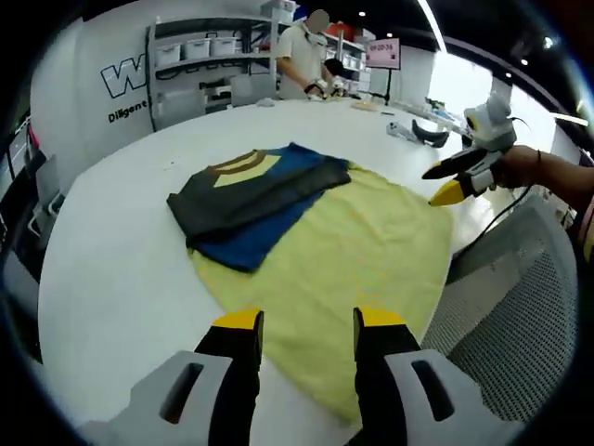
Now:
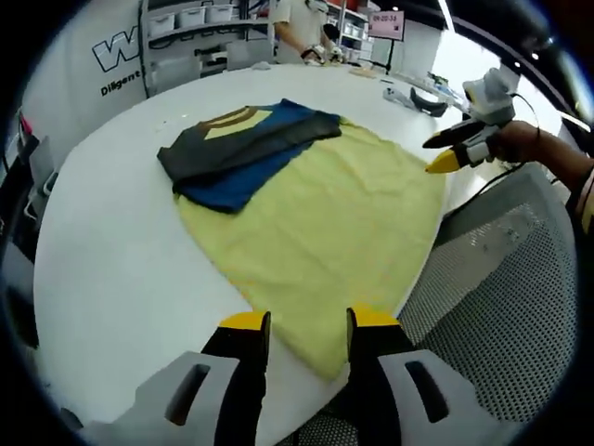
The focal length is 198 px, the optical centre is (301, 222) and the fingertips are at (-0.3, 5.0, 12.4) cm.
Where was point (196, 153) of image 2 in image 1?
[207, 203]
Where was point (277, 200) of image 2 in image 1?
[292, 257]
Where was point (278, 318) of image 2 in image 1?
[299, 372]
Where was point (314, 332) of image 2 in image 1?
[333, 383]
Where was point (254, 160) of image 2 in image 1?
[267, 213]
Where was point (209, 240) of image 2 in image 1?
[227, 298]
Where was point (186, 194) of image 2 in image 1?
[200, 250]
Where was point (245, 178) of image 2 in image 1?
[259, 235]
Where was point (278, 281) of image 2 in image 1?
[297, 338]
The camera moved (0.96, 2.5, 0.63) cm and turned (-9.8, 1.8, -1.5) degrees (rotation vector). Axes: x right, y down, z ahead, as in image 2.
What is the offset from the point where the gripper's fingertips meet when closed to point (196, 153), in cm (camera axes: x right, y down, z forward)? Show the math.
Same point in image 1: (207, 203)
Lens distortion: too large to triangulate
Estimated depth ≈ 25.4 cm
Right of the camera ≈ -15.9 cm
Down from the camera ≈ -10.4 cm
Offset = (right, down, depth) - fingertips = (-15.9, -10.4, 25.4) - (-0.3, 5.0, 12.4) = (-15.6, -15.4, 13.0) cm
Between the fingers? no
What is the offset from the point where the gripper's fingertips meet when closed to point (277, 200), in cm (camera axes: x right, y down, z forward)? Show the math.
Same point in image 1: (292, 257)
Lens distortion: small
Without the rotation = (292, 257) rotated by (9.8, -1.8, 1.5) degrees = (285, 222)
Shift in y = 222 - 200 = 22 px
Pixels from centre = 222 - 222 = 0 px
Depth = (focal length · move down - pixels from centre · move ahead) / shift = (198 · 2.5 - 0 · 0.63) / 22 = (495 - 0) / 22 = 495 / 22 = 22.5 cm
Right of the camera = (x - centre x) · depth / focal length = (277 - 301) · 22.5 / 198 = -2.7 cm
Down from the camera = (y - centre y) · depth / focal length = (200 - 222) · 22.5 / 198 = -2.5 cm
Offset = (right, down, depth) - fingertips = (-2.7, -2.5, 22.5) - (-0.3, 5.0, 12.4) = (-2.4, -7.5, 10.1) cm
Between the fingers? no
